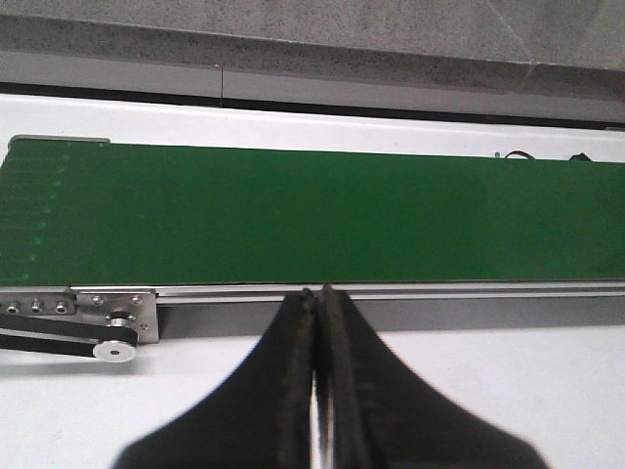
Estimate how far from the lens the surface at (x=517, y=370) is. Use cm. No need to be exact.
~40 centimeters
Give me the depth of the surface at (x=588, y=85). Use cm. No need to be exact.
~61 centimeters
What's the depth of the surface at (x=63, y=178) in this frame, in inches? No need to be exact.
~15 inches
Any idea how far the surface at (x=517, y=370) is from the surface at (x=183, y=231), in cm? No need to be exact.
~29 centimeters
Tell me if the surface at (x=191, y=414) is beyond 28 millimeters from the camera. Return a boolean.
True
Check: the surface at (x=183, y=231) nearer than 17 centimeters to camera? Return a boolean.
False
